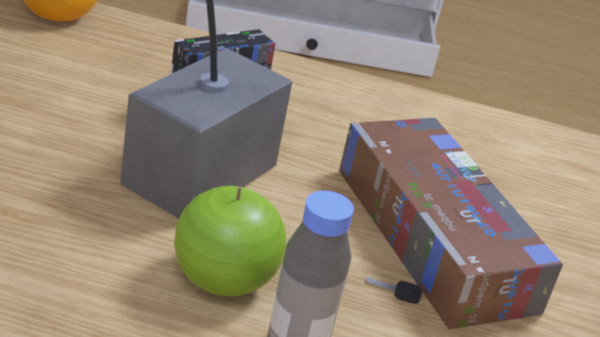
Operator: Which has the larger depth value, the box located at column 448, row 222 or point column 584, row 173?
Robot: point column 584, row 173
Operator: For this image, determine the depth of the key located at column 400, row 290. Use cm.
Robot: 77.5
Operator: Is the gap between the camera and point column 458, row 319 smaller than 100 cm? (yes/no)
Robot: Yes
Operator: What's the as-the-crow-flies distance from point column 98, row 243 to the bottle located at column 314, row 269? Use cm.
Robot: 20.0
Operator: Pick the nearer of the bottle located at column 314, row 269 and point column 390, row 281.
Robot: bottle located at column 314, row 269
